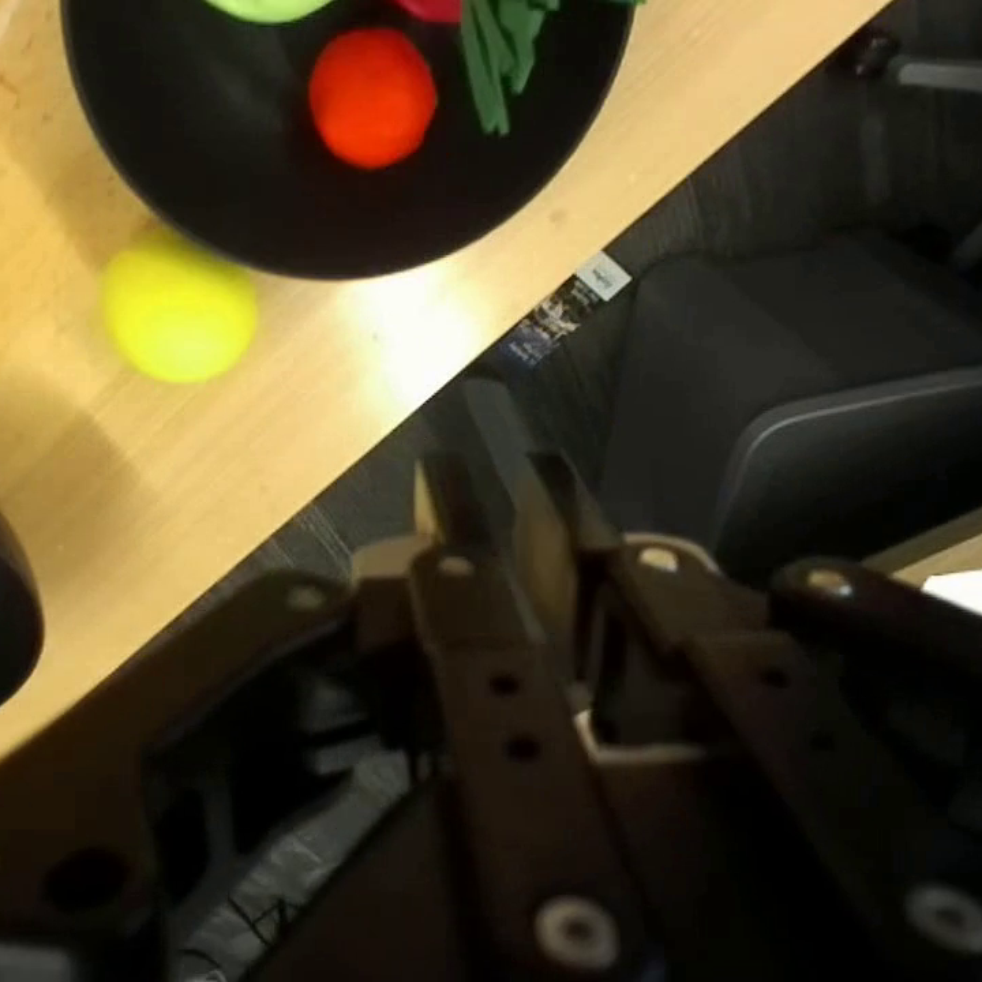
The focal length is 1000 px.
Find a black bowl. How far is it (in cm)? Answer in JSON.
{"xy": [303, 239], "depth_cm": 35.2}
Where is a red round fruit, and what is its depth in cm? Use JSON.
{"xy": [371, 98], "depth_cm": 33.2}
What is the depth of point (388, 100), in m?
0.334
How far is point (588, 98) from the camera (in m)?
0.327
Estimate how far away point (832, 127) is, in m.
1.409
